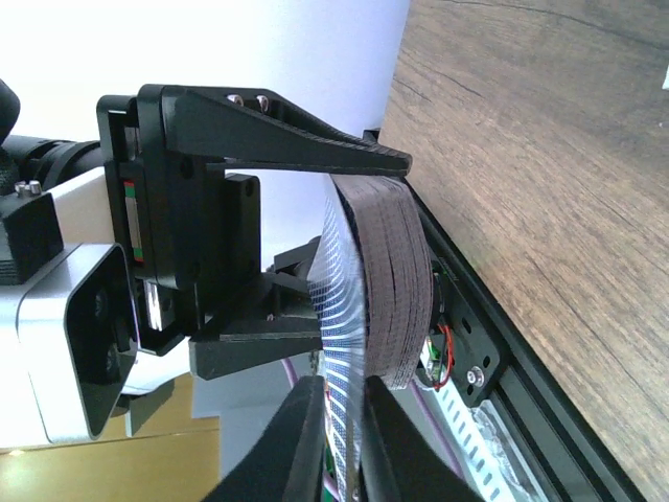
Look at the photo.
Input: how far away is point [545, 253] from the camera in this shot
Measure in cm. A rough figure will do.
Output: Somewhere near 27 centimeters.
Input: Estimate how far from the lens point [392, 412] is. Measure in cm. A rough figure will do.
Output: Estimated at 7 centimeters.
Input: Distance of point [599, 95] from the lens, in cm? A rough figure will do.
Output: Roughly 23 centimeters from the viewpoint.
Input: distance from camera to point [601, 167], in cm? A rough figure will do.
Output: Depth: 22 centimeters.
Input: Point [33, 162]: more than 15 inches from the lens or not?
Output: No
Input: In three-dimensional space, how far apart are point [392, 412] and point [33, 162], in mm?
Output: Roughly 172 millimeters in a straight line.
